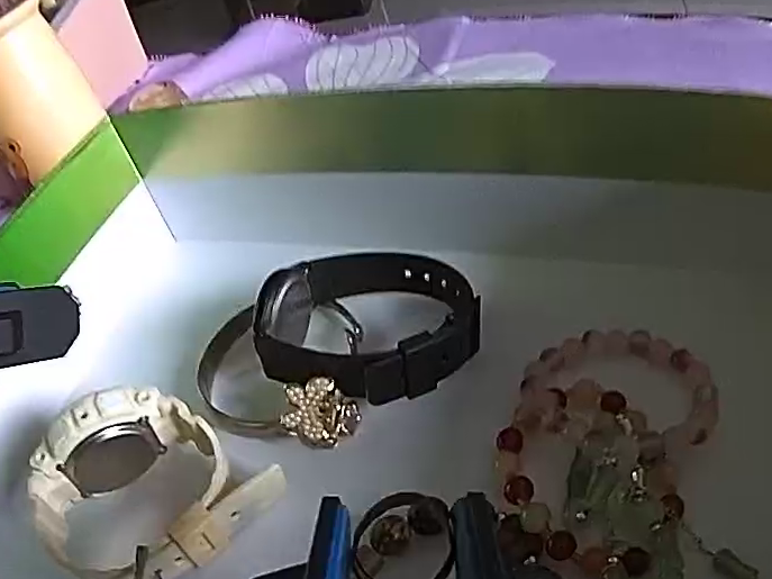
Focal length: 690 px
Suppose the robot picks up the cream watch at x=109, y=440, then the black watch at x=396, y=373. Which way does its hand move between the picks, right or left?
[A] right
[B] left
A

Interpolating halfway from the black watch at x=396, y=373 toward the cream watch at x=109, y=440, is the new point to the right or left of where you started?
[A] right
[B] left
B

